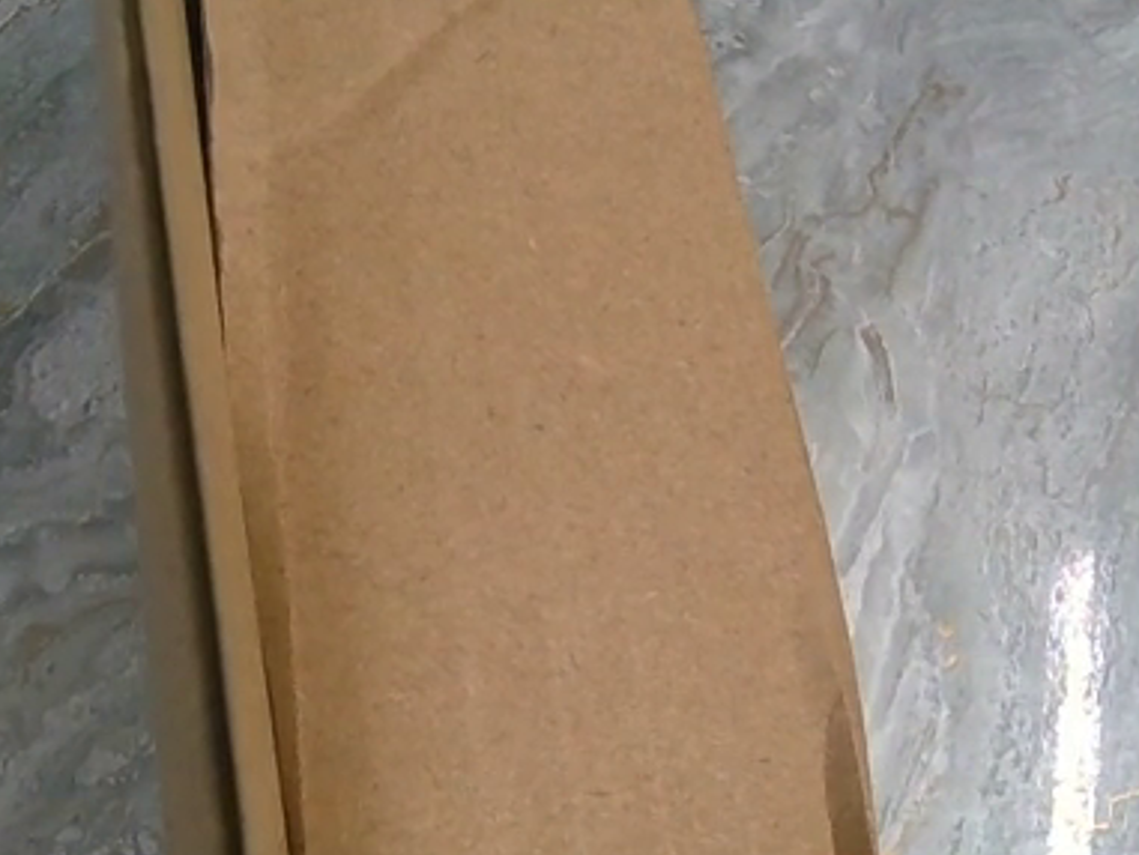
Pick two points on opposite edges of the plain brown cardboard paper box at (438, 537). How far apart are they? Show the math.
Physical span ≈ 4.8 cm
Opposite edges: (147, 562), (814, 506)
Span in the image = √((814 - 147)² + (562 - 506)²) = 669 px
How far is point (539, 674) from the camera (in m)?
0.079
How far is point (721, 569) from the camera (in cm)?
8.5
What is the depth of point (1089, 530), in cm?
30.8
